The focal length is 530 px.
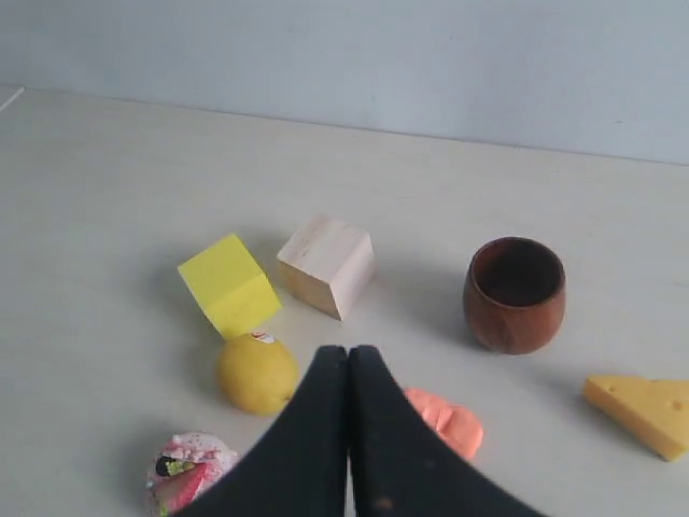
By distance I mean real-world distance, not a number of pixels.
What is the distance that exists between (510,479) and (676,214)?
0.282 metres

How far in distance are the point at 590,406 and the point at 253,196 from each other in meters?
0.394

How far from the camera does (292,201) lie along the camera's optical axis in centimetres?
58.8

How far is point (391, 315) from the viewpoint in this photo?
1.558 ft

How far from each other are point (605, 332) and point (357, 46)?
0.356m

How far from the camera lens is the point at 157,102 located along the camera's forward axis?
2.517 feet

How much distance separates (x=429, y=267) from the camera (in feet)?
1.635

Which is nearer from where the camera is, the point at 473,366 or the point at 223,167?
the point at 473,366

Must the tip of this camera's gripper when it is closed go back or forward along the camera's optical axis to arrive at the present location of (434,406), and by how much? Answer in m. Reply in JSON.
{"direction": "forward", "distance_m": 0.288}

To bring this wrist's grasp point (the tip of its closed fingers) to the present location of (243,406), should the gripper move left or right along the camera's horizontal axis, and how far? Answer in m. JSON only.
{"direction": "left", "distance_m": 0.079}

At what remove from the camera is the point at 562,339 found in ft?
1.410

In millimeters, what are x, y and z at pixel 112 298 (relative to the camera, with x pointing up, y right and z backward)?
(-64, -239, -554)

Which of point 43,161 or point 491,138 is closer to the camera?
point 491,138

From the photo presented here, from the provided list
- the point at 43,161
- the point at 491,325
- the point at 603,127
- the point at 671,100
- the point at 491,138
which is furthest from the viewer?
the point at 43,161

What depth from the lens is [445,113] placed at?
1.880ft

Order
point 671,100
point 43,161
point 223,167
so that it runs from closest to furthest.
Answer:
point 671,100 → point 223,167 → point 43,161

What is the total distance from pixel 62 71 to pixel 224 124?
0.300m

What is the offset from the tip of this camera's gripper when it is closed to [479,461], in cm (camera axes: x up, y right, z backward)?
(-12.8, 9.7, -26.7)

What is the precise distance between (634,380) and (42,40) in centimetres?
83.2

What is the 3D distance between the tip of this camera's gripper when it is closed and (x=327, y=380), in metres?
0.024

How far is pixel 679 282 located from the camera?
440 mm

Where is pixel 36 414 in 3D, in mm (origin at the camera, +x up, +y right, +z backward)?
(-161, -279, -488)

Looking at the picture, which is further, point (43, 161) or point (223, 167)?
point (43, 161)

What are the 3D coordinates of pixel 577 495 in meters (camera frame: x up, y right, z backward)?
(-0.174, 0.158, -0.362)

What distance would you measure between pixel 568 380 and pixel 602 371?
0.026 meters

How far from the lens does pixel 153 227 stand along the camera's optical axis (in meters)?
0.607

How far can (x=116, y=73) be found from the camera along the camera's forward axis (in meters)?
0.755
